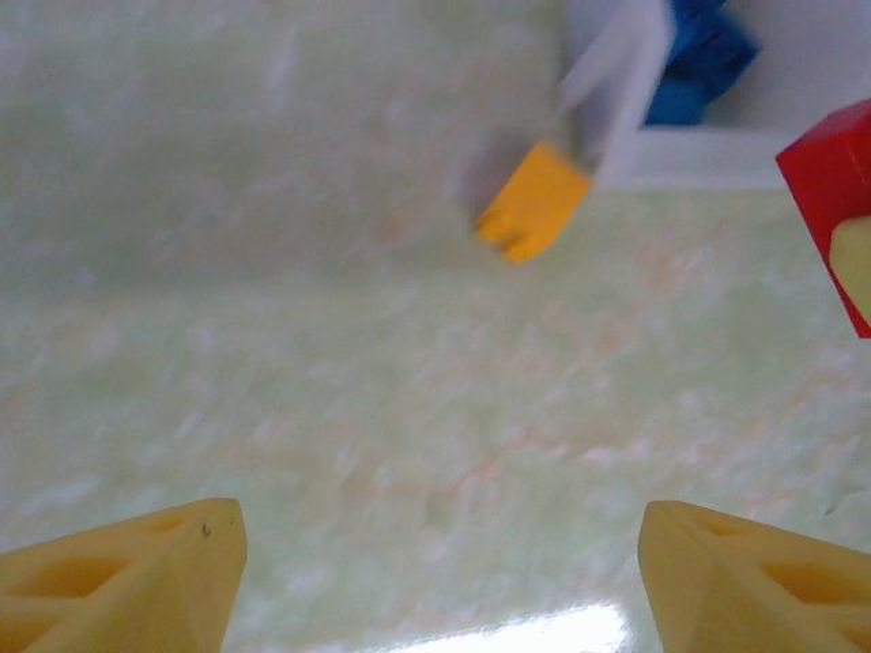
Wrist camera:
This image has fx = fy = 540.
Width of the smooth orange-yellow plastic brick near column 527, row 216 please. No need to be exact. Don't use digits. three centimetres
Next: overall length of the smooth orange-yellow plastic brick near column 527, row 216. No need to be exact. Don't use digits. five centimetres
